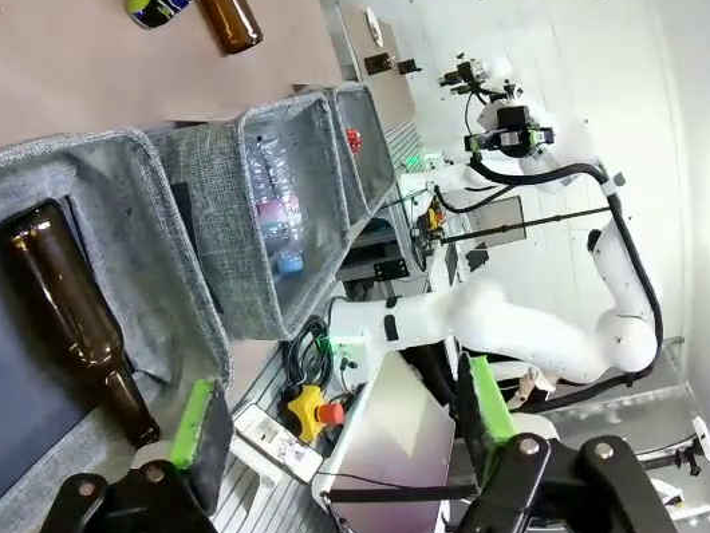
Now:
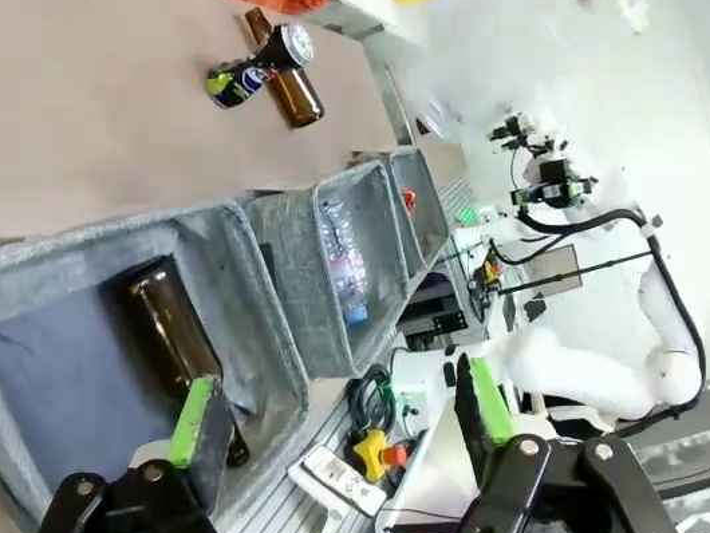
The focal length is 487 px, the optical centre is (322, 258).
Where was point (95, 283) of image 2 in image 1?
out of view
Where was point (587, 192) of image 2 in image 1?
[548, 142]
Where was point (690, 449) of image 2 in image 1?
[631, 408]
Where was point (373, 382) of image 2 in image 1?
[309, 333]
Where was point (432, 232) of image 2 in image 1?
[376, 176]
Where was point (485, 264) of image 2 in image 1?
[429, 211]
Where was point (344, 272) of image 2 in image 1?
[278, 217]
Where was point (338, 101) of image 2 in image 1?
[280, 30]
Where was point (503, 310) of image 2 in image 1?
[445, 258]
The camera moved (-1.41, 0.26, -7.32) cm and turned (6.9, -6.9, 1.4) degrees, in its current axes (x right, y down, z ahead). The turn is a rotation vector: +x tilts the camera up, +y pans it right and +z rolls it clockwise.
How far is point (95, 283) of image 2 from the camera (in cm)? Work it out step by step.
Match in image 1: out of view, so can't triangulate
Estimated depth ≈ 36.0 cm
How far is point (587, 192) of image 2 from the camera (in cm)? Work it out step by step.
Match in image 1: (548, 142)
Lens distortion: too large to triangulate
Estimated depth ≈ 75.2 cm
